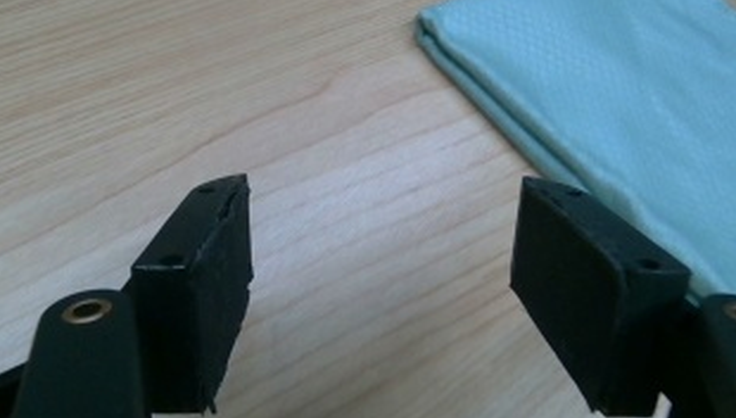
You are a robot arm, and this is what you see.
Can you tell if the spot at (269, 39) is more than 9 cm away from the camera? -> yes
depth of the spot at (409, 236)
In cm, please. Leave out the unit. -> 13.7
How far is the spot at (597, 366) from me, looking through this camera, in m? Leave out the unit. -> 0.077
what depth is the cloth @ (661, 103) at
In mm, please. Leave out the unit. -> 179
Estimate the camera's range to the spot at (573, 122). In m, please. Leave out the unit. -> 0.167
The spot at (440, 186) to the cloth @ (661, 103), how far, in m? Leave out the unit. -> 0.090
